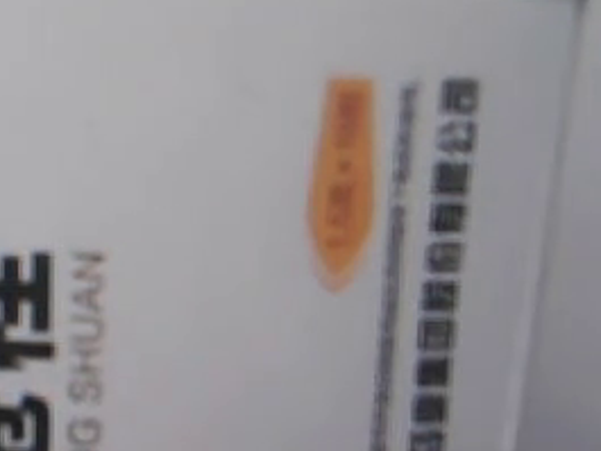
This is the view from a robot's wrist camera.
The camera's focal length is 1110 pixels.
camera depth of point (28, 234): 76 millimeters
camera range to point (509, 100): 80 millimeters
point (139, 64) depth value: 75 millimeters
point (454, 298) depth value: 82 millimeters
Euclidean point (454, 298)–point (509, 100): 14 millimeters
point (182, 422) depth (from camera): 80 millimeters
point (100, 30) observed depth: 74 millimeters
